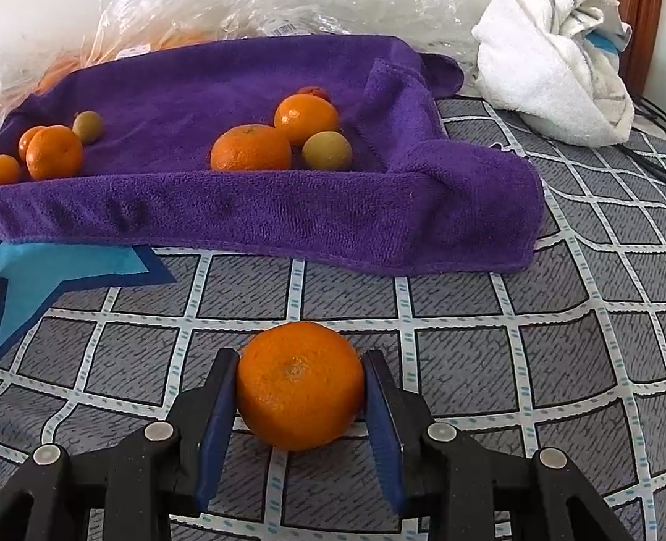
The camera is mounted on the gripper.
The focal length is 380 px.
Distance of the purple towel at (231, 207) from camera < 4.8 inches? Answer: no
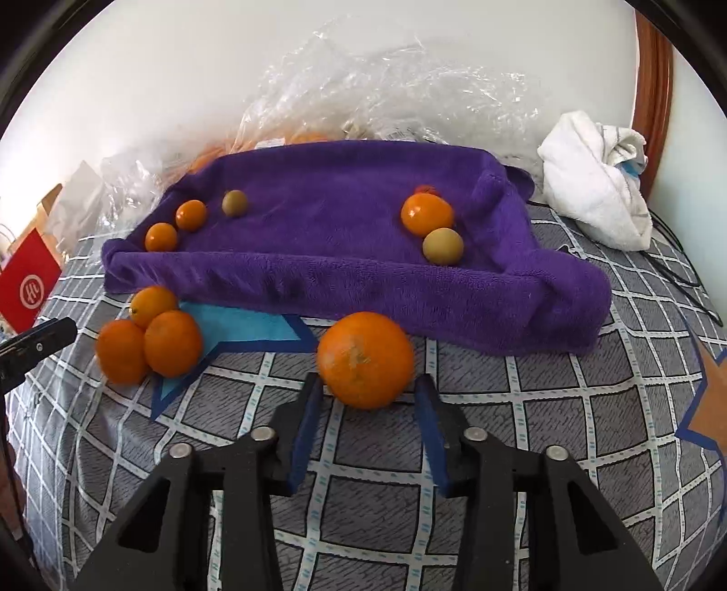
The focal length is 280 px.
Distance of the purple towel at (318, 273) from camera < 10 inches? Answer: yes
